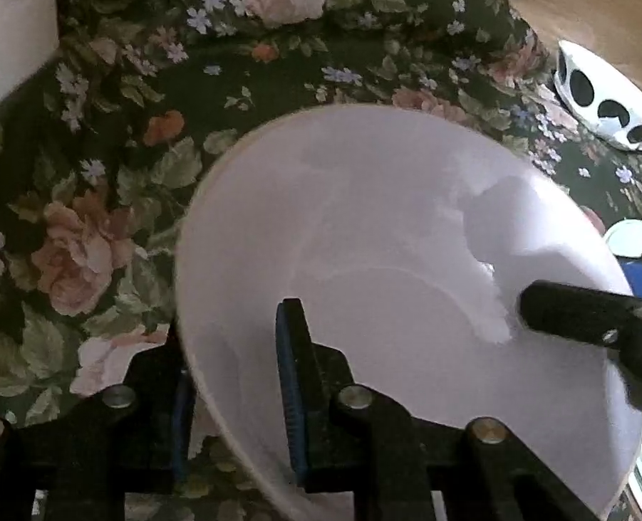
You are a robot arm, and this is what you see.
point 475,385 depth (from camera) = 15 centimetres.
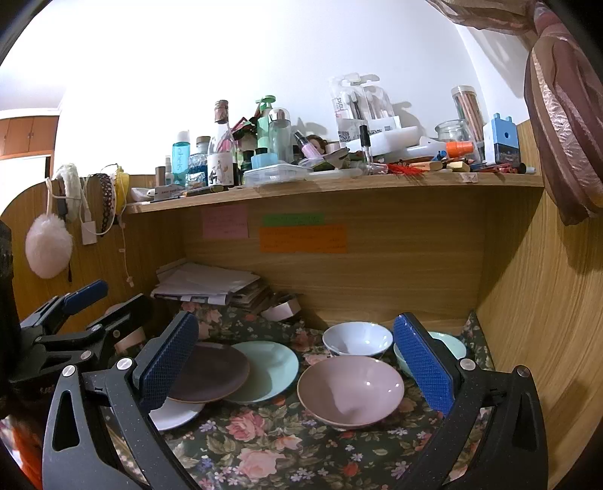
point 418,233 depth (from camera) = 42 centimetres.
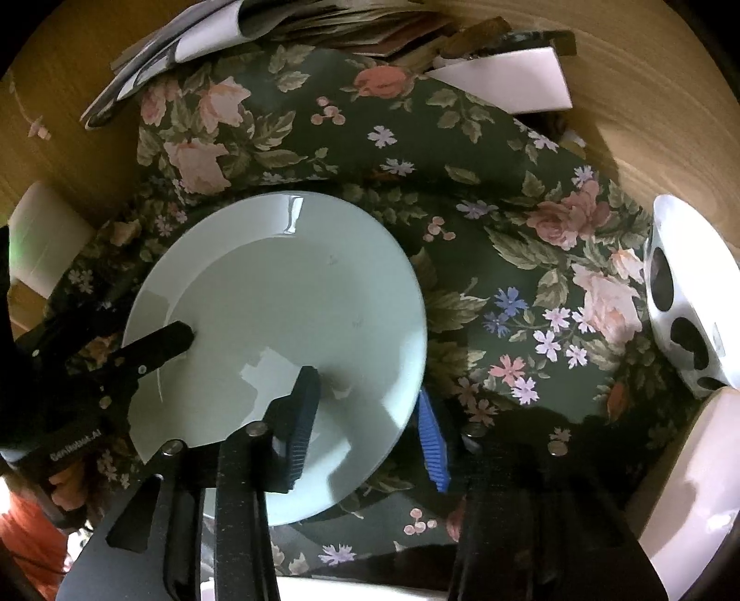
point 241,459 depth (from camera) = 6 centimetres.
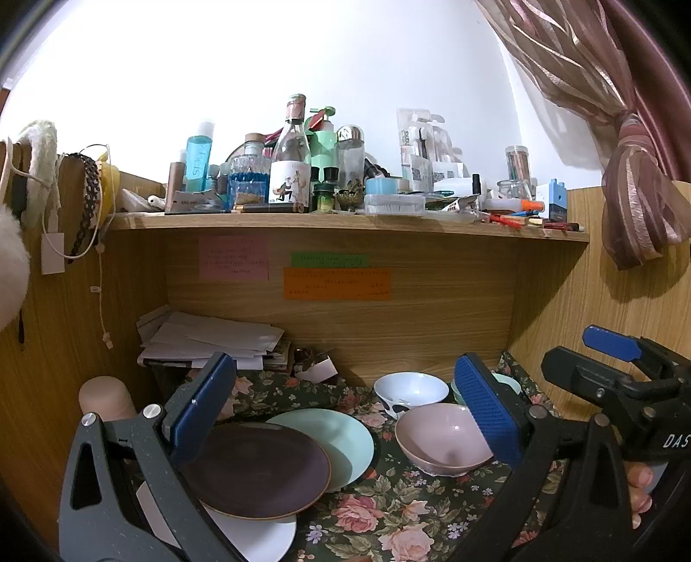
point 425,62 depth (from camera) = 45 centimetres.
